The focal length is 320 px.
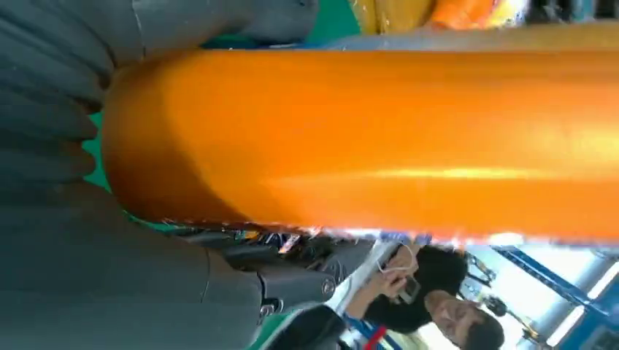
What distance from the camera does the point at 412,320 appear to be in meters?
1.314

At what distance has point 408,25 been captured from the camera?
42.2 centimetres

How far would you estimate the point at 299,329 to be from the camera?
926 millimetres
